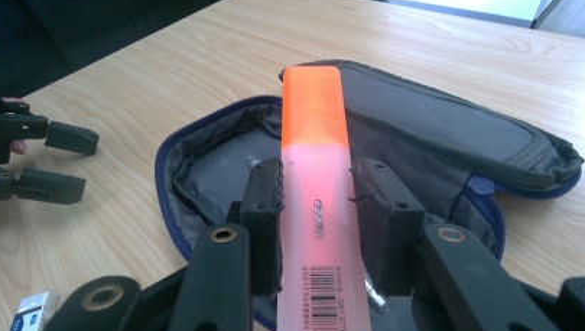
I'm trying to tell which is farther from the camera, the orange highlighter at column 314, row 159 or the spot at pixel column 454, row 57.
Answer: spot at pixel column 454, row 57
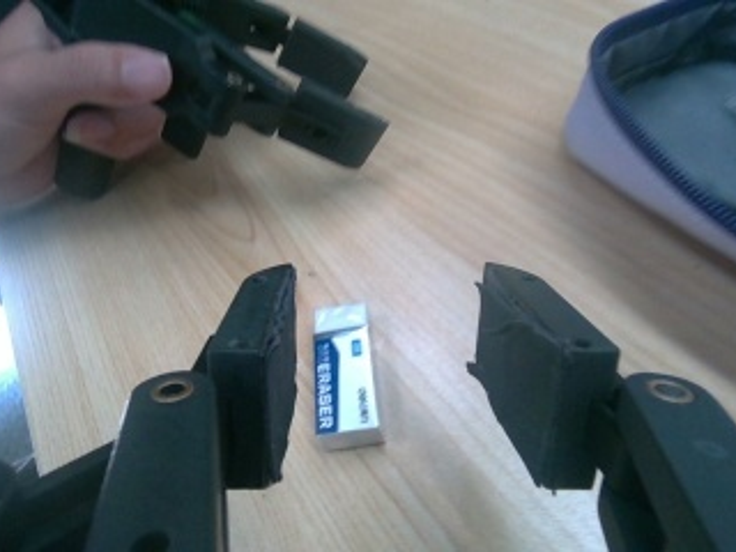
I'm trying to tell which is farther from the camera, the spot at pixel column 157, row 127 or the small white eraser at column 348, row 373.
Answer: spot at pixel column 157, row 127
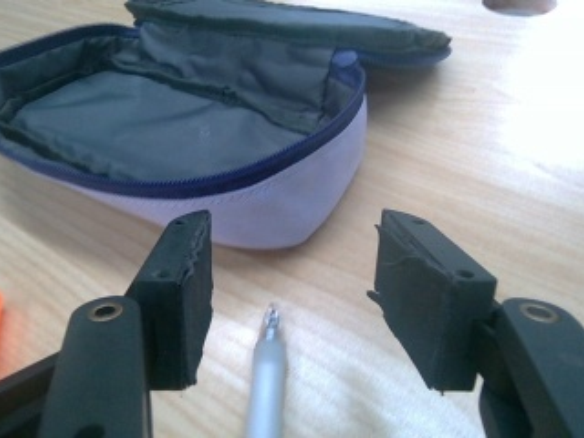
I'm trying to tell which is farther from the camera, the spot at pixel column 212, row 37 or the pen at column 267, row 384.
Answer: spot at pixel column 212, row 37
